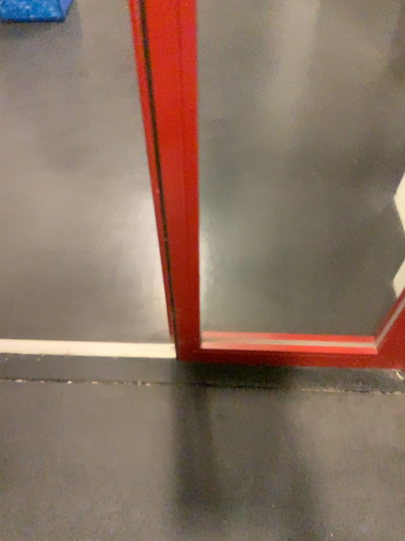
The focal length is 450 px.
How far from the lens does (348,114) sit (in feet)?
6.85

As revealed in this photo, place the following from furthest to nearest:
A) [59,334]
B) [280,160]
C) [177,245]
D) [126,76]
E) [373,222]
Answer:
[126,76] > [280,160] > [373,222] > [59,334] > [177,245]

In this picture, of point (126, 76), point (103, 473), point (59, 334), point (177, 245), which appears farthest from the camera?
point (126, 76)

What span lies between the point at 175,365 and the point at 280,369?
30cm

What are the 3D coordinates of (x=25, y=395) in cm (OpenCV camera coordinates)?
(-49, 36, 126)

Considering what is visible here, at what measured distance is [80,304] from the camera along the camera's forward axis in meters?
1.44

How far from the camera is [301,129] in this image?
202 cm

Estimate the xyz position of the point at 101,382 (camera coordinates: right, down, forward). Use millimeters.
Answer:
(-286, 334, 1293)

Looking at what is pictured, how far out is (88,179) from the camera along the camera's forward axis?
1794mm

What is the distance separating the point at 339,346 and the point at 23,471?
0.88m

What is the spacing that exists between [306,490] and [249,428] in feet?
0.65

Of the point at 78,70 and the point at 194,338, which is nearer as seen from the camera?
the point at 194,338

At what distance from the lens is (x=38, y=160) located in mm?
1871

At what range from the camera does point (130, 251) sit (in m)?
1.57

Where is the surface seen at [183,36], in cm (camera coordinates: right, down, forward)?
(-2, -29, 57)

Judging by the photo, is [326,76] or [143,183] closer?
[143,183]

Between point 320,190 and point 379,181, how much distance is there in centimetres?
25

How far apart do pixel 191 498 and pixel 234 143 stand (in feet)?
4.52

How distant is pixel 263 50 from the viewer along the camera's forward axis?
7.98ft

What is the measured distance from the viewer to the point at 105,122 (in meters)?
2.03

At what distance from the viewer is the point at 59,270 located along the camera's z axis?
59.9 inches

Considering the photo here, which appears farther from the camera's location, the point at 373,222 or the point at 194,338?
the point at 373,222

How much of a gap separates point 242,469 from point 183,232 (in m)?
0.66
